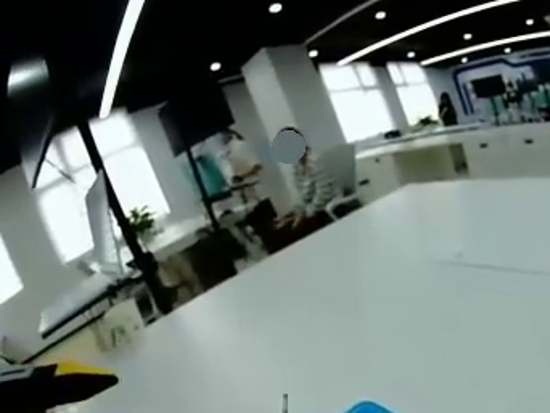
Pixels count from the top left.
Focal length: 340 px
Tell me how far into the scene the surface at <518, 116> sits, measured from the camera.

Roughly 4.32 metres

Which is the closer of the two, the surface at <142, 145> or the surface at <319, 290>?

The surface at <319, 290>

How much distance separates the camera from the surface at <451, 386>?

Roughly 0.24 metres

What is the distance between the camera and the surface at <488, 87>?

Roughly 4.21 metres

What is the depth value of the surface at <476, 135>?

Roughly 2.29 metres

